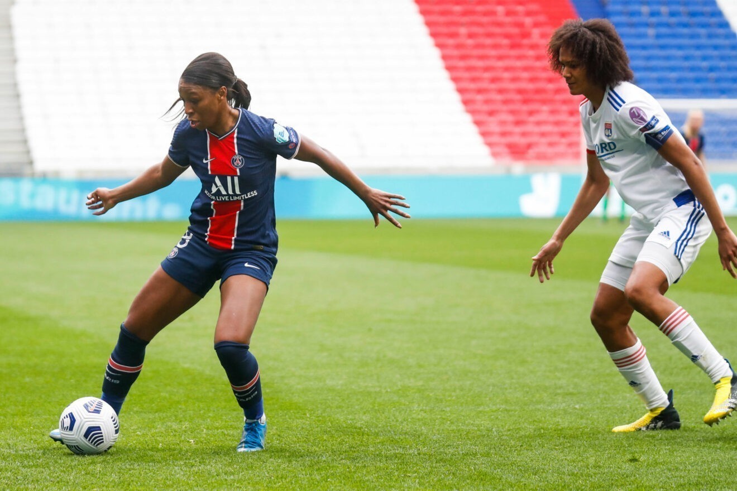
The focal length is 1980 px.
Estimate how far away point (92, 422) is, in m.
8.711
